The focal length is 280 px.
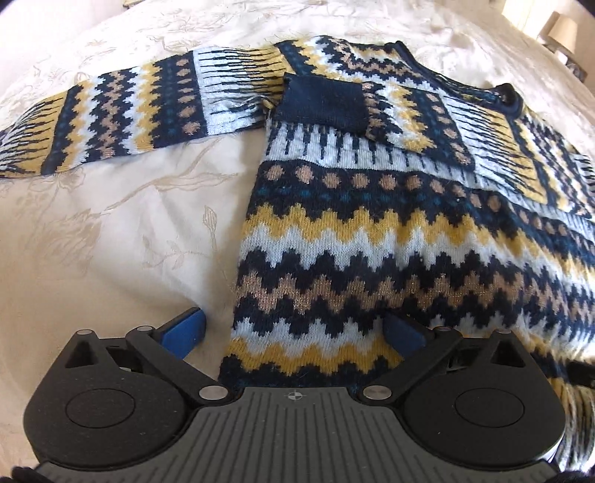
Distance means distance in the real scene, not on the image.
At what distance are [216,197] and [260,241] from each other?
3.9 cm

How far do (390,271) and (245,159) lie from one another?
10.7 cm

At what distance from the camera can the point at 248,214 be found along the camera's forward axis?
139mm

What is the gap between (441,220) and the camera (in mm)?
136

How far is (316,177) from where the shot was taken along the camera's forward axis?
0.150m

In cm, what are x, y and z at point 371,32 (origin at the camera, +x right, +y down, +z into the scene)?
(10.6, -29.7, 28.4)

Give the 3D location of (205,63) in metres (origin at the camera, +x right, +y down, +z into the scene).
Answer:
(-0.082, -0.170, 0.204)

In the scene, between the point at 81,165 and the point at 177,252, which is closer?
the point at 177,252

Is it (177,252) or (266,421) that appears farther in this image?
(177,252)

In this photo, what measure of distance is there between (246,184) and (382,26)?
383 mm

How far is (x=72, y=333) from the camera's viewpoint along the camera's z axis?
9.9 cm

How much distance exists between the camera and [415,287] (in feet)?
0.402

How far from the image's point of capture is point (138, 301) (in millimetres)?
116

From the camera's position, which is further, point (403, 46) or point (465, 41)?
point (465, 41)

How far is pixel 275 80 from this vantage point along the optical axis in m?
0.203

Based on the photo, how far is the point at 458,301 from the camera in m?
0.117

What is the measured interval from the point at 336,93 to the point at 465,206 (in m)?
0.124

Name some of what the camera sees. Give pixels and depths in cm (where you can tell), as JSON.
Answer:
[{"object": "small knitted sweater", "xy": [372, 237], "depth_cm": 13.2}, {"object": "cream bedspread", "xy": [111, 241], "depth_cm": 12.7}, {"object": "lamp", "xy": [561, 33]}]
